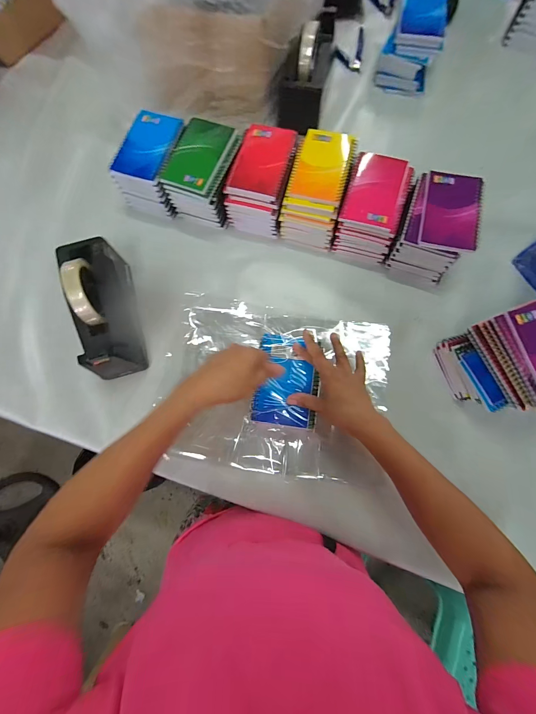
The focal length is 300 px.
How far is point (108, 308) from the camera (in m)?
0.42
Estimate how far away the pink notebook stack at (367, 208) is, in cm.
50.2
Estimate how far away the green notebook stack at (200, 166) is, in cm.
51.9
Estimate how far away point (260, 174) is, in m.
0.47
